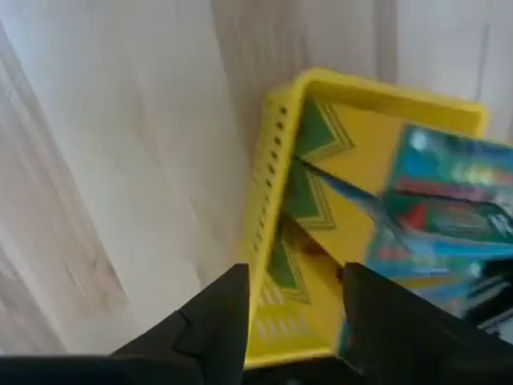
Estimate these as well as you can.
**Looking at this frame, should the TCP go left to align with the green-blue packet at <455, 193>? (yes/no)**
No

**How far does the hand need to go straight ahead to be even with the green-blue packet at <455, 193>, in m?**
Around 0.039m forward.

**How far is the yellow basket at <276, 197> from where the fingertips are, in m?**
About 0.061m.

